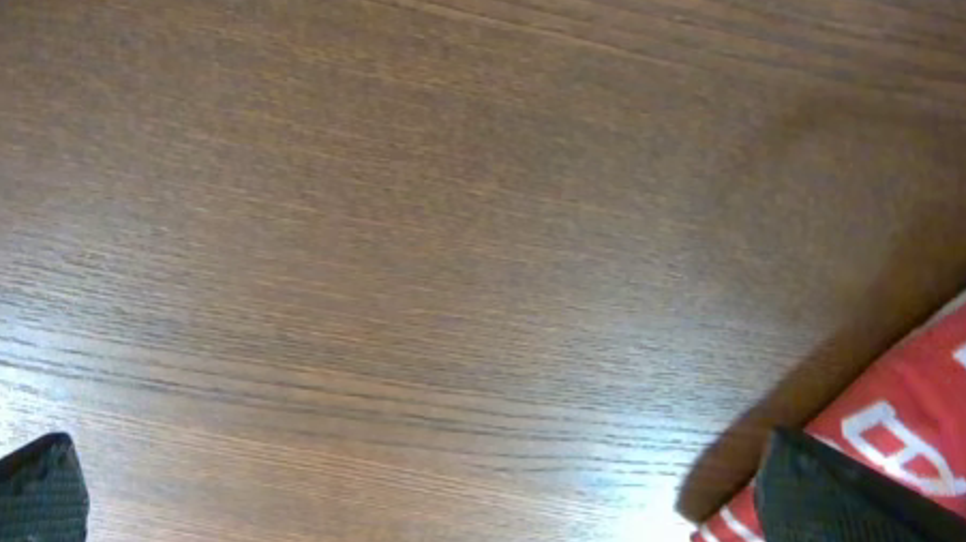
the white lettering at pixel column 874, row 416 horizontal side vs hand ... right
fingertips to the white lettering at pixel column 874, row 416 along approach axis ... 4.8 inches
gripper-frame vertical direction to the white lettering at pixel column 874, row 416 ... down
